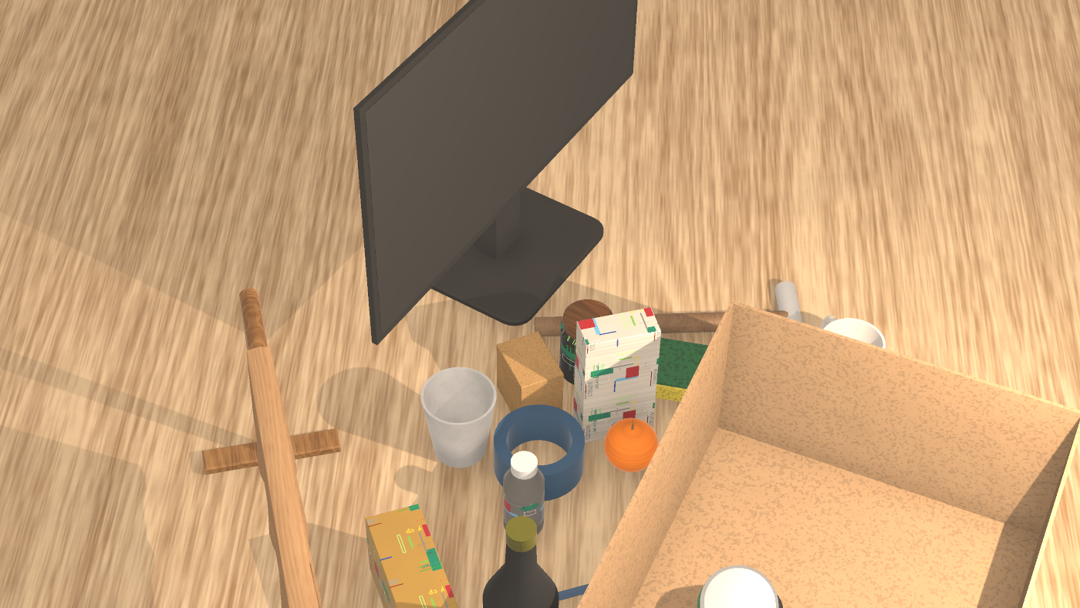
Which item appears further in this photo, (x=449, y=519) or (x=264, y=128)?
(x=264, y=128)

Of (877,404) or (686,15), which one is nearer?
(877,404)

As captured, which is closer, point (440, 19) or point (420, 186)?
point (420, 186)

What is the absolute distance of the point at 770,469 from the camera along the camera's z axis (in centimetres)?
222.1

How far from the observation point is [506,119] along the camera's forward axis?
226.8cm

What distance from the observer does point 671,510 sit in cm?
213.7

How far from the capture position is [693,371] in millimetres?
2285

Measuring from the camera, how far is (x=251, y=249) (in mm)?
2463

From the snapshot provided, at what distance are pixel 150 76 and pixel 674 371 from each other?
92.5cm

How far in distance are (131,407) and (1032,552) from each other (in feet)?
3.52

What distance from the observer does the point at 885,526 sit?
2167 millimetres

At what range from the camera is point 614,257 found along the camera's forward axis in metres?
2.46

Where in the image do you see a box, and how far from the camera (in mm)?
[528, 373], 2219 mm

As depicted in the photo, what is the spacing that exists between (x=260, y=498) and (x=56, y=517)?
0.23 meters

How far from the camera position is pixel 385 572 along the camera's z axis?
6.575 feet

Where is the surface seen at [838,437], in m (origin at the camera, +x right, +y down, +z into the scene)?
(0.346, 0.154, 2.187)

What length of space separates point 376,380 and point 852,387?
58.4 cm

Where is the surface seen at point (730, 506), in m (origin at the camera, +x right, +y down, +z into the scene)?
(0.220, 0.234, 2.184)
